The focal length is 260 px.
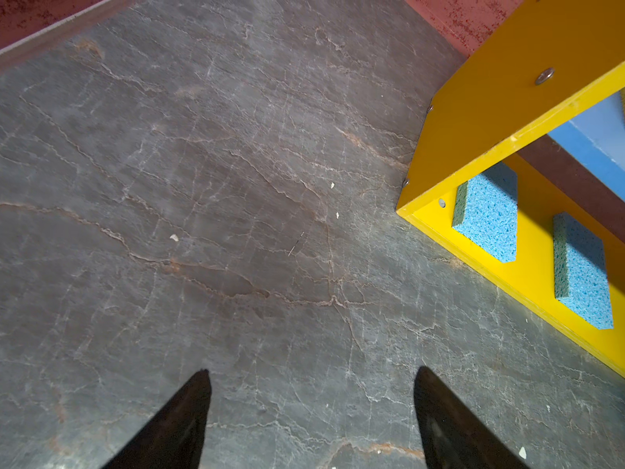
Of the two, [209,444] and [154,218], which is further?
[154,218]

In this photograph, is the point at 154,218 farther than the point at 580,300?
No

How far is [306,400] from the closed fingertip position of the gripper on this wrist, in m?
0.114

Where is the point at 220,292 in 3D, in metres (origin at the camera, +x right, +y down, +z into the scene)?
(-0.067, 0.039, 0.192)

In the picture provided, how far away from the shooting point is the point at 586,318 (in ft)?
1.005

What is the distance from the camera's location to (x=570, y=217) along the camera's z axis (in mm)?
351

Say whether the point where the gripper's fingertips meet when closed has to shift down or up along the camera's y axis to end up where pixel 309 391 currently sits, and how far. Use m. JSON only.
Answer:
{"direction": "down", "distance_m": 0.057}

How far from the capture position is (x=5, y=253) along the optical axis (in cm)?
15.5

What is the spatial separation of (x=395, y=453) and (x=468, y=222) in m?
0.207

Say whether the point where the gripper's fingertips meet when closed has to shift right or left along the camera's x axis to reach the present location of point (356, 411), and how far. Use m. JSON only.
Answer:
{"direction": "right", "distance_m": 0.034}

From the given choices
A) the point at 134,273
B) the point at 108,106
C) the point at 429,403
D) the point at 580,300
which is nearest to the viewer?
the point at 429,403

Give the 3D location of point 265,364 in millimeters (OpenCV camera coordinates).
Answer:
(-33, 86, 188)

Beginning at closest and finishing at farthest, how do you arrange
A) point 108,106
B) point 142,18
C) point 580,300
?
1. point 108,106
2. point 142,18
3. point 580,300

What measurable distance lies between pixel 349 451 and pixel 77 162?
27.1 centimetres

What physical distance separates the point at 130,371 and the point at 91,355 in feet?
0.076

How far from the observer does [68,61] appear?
20.2 cm

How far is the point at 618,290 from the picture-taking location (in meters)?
0.365

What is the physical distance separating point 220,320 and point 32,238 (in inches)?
4.81

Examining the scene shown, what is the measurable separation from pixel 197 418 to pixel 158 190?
162mm

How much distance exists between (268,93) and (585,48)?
232mm

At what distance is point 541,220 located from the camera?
34.7cm

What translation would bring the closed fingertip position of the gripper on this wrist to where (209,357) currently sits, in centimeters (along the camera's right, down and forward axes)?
(-6.8, 2.7, 8.2)

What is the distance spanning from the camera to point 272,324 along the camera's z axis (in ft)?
0.650

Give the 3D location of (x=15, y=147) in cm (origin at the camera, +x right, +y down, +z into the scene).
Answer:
(-19.5, -5.4, 17.3)

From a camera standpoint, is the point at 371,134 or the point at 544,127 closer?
the point at 544,127

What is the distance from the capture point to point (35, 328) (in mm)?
150

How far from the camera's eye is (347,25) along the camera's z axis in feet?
1.134
